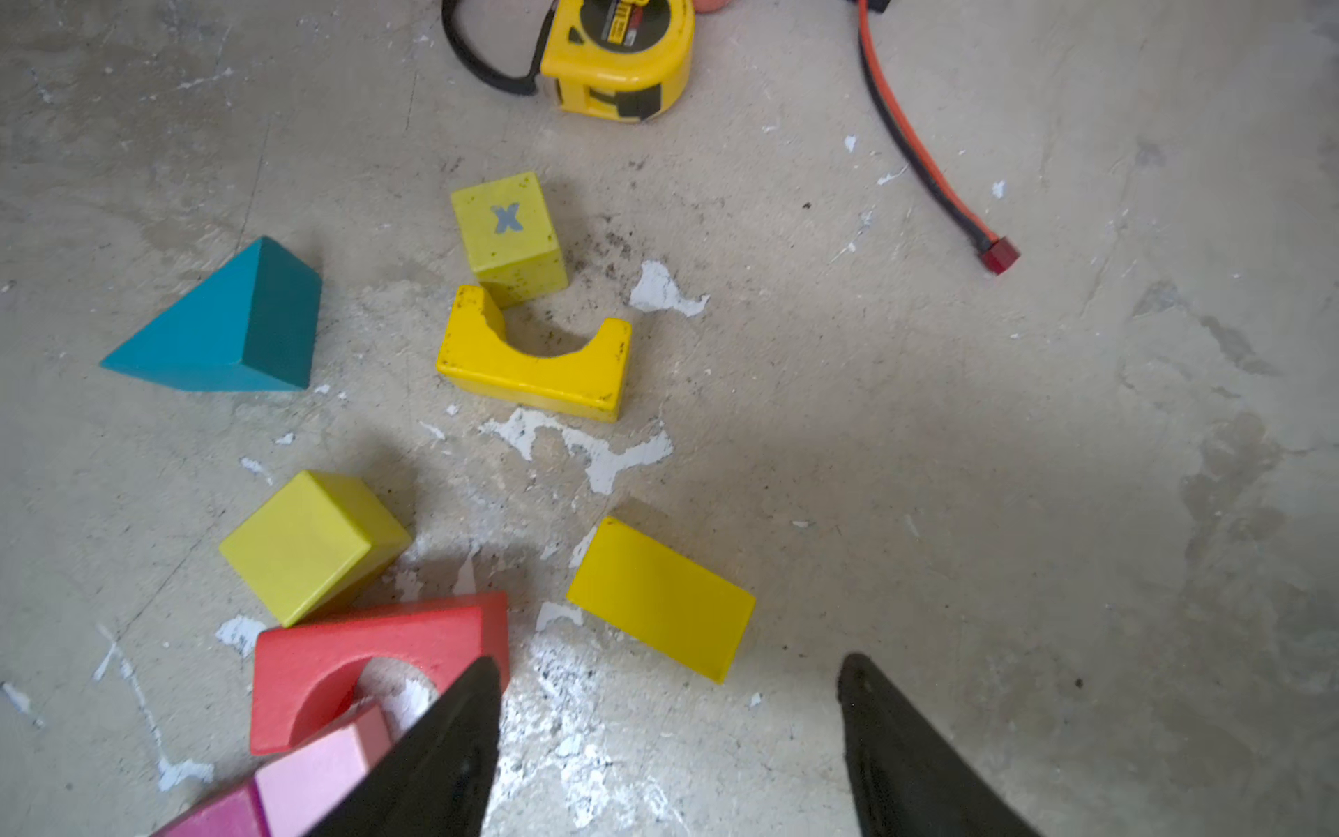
Query: What's the real length of the yellow brick at (660, 598), longest dimension?
A. 59 mm
B. 102 mm
Result: A
Query: How far apart are the yellow arch at (528, 370) and the yellow brick at (660, 598) in real space, point to point?
A. 130 mm
B. 208 mm
C. 81 mm
Result: C
